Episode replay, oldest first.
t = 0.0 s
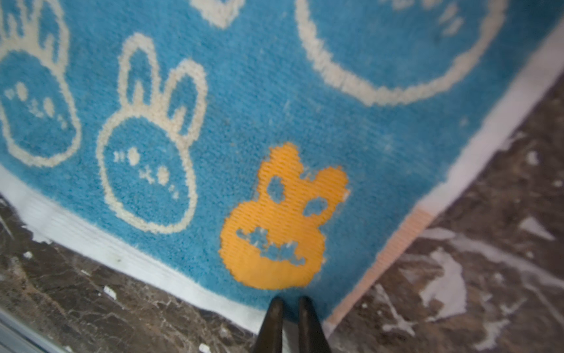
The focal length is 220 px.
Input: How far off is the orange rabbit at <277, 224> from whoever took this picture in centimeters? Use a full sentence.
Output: Seen from the camera, the orange rabbit at <277, 224> lies at a depth of 8 cm.
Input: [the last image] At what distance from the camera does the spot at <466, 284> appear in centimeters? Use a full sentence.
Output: The range from the camera to the spot at <466, 284> is 7 cm.
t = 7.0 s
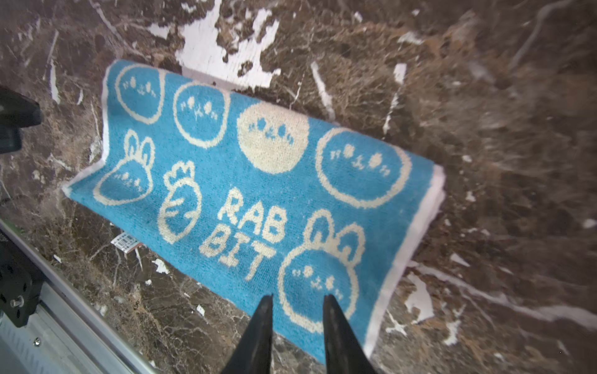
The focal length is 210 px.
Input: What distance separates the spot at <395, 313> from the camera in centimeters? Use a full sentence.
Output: The distance from the camera to the spot at <395, 313> is 13 cm.
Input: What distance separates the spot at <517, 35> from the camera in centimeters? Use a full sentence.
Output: Judging by eye, the spot at <517, 35> is 11 cm from the camera.
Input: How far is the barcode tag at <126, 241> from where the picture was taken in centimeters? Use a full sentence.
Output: In camera coordinates, the barcode tag at <126, 241> has a depth of 19 cm.
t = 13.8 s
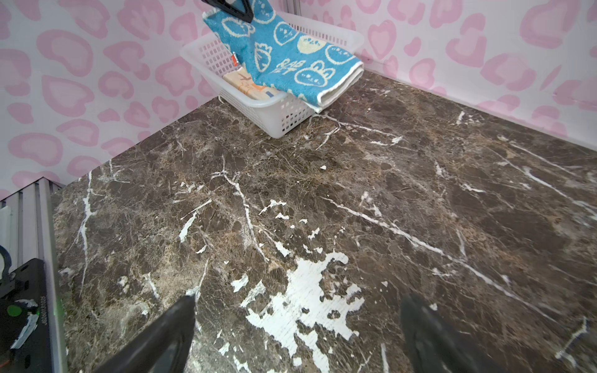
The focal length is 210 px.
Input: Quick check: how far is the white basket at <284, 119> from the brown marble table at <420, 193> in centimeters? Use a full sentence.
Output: Going straight from the white basket at <284, 119> to the brown marble table at <420, 193> covers 25 cm.
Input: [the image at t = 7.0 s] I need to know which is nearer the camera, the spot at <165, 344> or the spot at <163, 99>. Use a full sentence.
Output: Checking the spot at <165, 344> against the spot at <163, 99>, the one with less depth is the spot at <163, 99>.
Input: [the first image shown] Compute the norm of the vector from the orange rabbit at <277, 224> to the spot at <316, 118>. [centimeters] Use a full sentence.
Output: Going straight from the orange rabbit at <277, 224> to the spot at <316, 118> covers 4 cm.
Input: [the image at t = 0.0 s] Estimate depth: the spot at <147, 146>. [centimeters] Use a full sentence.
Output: Along the camera's viewing axis, the spot at <147, 146> is 9 cm out.
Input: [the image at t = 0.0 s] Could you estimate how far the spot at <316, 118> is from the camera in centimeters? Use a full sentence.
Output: The depth of the spot at <316, 118> is 7 cm.
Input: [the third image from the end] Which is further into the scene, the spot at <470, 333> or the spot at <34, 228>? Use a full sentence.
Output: Comparing how far the spot at <470, 333> and the spot at <34, 228> are from the camera, the farther is the spot at <34, 228>.
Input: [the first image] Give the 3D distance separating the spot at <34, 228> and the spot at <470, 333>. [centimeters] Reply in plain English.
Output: Straight-line distance, the spot at <34, 228> to the spot at <470, 333>: 21 cm.
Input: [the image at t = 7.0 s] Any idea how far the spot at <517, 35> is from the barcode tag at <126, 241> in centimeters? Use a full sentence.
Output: The straight-line distance between the spot at <517, 35> and the barcode tag at <126, 241> is 31 cm.
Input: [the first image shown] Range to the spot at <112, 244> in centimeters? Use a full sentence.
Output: The z-distance from the camera to the spot at <112, 244> is 11 cm.
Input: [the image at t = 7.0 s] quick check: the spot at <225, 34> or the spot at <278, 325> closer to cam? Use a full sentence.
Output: Of the spot at <225, 34> and the spot at <278, 325>, nearest the camera position is the spot at <278, 325>.
